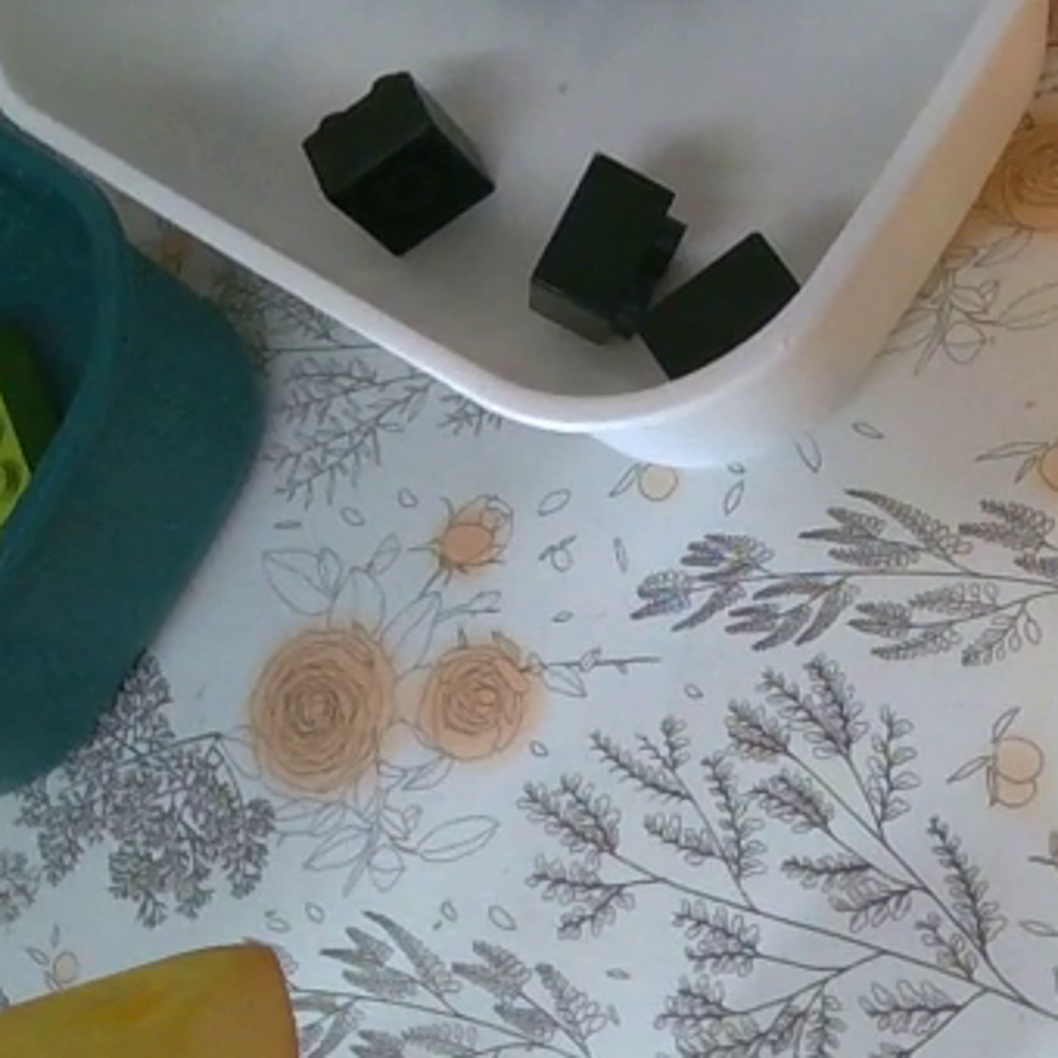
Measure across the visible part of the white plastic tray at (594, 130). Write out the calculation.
Actual size: about 21.5 cm
Edges: (32, 130), (1006, 130)
Size in the image = 1006 - 32 = 974 px
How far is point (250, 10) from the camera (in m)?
0.34
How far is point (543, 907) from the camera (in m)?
0.26
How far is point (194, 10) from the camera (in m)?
0.33
